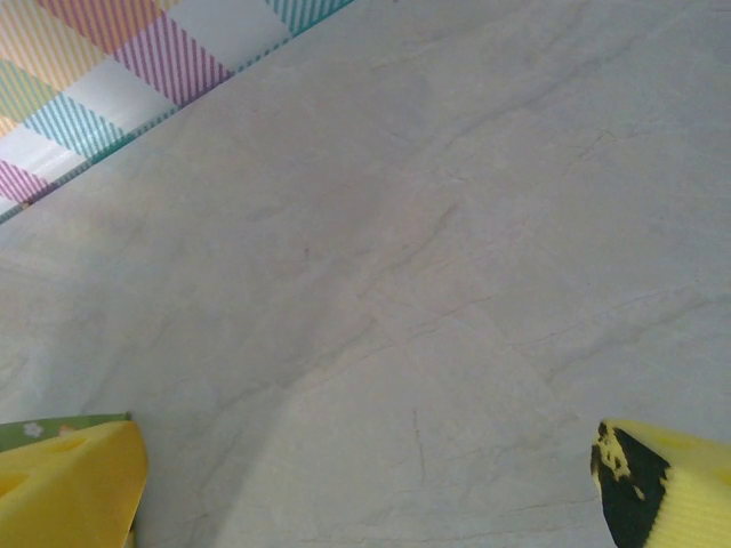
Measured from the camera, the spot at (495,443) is 26 cm away.
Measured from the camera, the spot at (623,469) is 8 cm away.
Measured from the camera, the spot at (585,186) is 27 cm away.
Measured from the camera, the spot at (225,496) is 34 cm away.
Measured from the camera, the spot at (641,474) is 8 cm away.
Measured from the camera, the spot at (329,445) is 31 cm away.
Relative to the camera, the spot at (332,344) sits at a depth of 33 cm.
